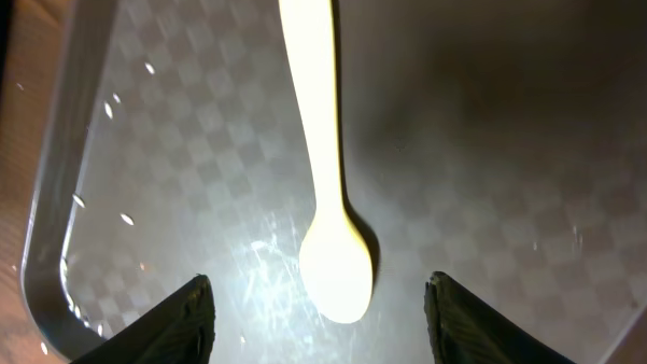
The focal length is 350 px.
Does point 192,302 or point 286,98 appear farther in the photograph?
point 286,98

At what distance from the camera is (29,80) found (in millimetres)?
186

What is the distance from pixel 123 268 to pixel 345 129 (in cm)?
15.1

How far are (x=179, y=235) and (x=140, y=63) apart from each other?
0.297ft

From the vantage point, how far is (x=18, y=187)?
203 millimetres

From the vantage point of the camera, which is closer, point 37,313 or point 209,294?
point 209,294

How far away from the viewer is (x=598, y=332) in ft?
0.500

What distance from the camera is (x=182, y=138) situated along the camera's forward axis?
0.174 m

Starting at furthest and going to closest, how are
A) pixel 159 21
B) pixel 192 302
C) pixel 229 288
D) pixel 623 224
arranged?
1. pixel 229 288
2. pixel 159 21
3. pixel 623 224
4. pixel 192 302

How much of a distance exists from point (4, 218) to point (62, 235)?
4.6 centimetres

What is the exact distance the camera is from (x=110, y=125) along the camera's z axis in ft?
0.593

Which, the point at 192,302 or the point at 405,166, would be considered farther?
the point at 405,166

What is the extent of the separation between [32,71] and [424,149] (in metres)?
0.212

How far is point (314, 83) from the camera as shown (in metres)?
0.156

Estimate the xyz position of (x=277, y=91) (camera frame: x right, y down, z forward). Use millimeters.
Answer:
(-21, -42, 160)

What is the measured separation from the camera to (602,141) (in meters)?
0.139

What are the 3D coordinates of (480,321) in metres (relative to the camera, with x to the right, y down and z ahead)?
(0.030, 0.027, 0.067)

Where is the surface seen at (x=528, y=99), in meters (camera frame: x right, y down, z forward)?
(0.082, -0.033, 0.141)

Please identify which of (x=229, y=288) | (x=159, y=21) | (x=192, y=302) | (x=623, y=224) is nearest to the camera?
(x=192, y=302)

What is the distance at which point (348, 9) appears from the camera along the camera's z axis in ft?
0.484

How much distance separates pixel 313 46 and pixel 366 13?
26 mm

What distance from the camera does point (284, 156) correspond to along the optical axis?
0.542 feet

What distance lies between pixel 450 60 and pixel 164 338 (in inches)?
5.47
